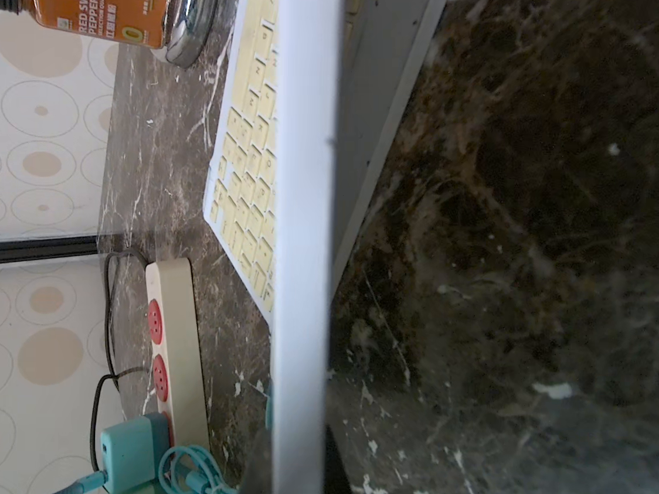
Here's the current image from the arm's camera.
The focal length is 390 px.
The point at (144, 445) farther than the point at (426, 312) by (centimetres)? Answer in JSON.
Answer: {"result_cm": 15.5}
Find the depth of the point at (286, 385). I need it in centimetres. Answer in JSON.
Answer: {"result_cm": 5.3}
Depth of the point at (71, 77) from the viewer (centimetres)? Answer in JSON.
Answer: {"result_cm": 56.2}
